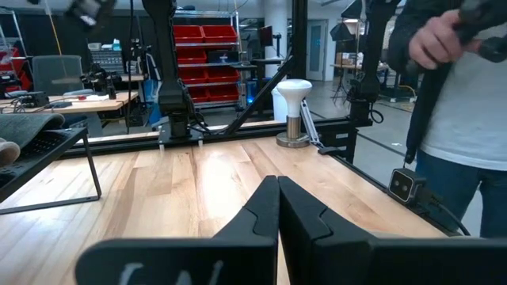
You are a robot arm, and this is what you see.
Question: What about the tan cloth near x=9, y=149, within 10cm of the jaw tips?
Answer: no

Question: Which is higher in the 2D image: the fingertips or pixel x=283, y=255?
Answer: the fingertips

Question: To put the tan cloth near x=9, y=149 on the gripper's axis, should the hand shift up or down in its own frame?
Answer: down

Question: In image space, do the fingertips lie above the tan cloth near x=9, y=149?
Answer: no

